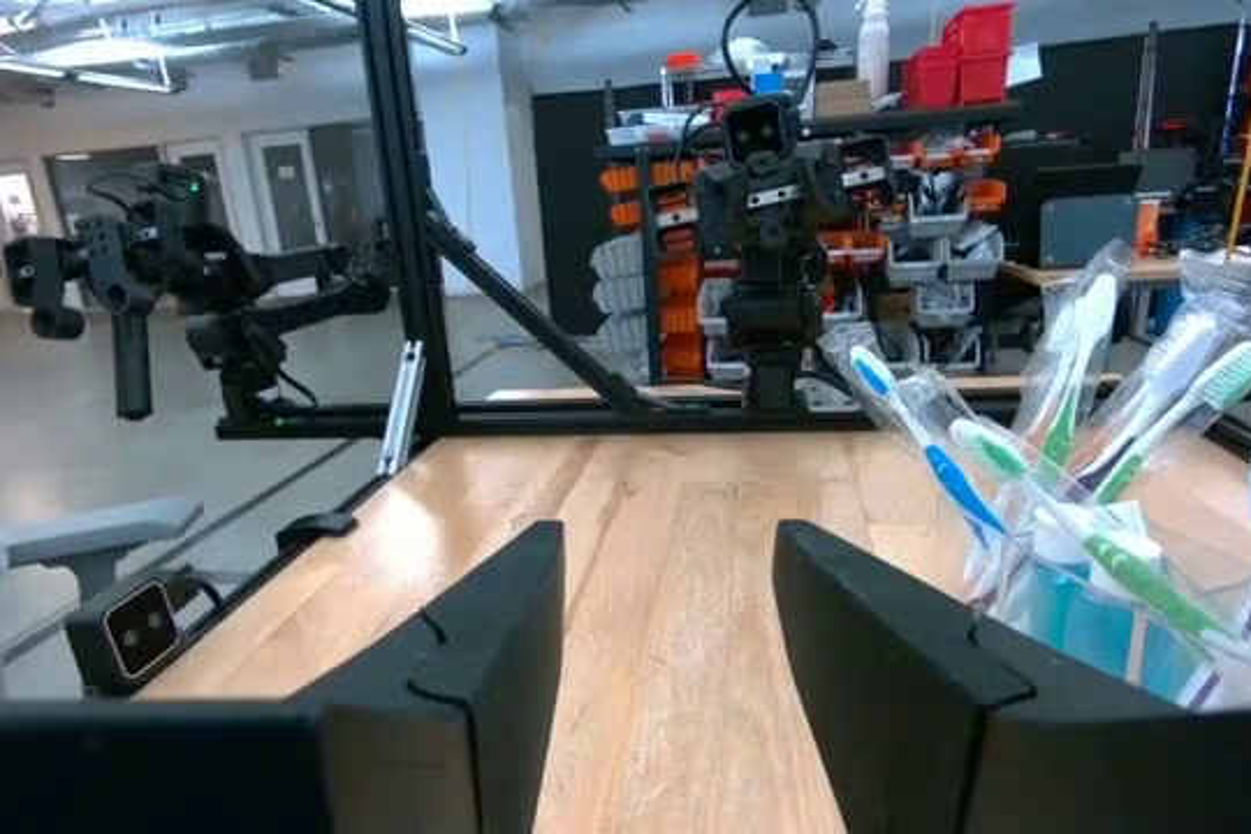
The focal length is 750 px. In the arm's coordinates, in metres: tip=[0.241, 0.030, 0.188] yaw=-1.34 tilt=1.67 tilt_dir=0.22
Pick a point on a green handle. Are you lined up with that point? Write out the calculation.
Green handle: at (1131, 571)
Going straight down, the gripper lands: below the image
Gap right in the image ≈ 0.189 m
Gap up in the image ≈ 0.160 m
Image right, in the arm's axes = (cos(yaw), sin(yaw)) = (cos(-1.34), sin(-1.34)) = (0.229, -0.973)
Image up, in the arm's axes = (-sin(yaw), cos(yaw)) = (0.973, 0.229)
Move = gap right * image right + gap up * image up = 0.189 * (0.229, -0.973) + 0.160 * (0.973, 0.229) = (0.199, -0.147) m
New position = tip + move = (0.241, 0.030) + (0.199, -0.147) = (0.440, -0.117) m
Length of the move = sqrt(0.199^2 + (-0.147)^2) = 0.247 m
Lined up (within 0.02 m)? 0.247 >= 0.02, so no
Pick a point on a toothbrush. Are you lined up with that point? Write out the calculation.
Toothbrush: at (1233, 374)
Going straight down, the gripper lands: below the image
Gap right in the image ≈ 0.268 m
Gap up in the image ≈ 0.219 m
Image right, in the arm's axes = (cos(yaw), sin(yaw)) = (cos(-1.34), sin(-1.34)) = (0.229, -0.973)
Image up, in the arm's axes = (-sin(yaw), cos(yaw)) = (0.973, 0.229)
Move = gap right * image right + gap up * image up = 0.268 * (0.229, -0.973) + 0.219 * (0.973, 0.229) = (0.274, -0.211) m
New position = tip + move = (0.241, 0.030) + (0.274, -0.211) = (0.515, -0.181) m
Length of the move = sqrt(0.274^2 + (-0.211)^2) = 0.346 m
Lined up (within 0.02 m)? 0.346 >= 0.02, so no
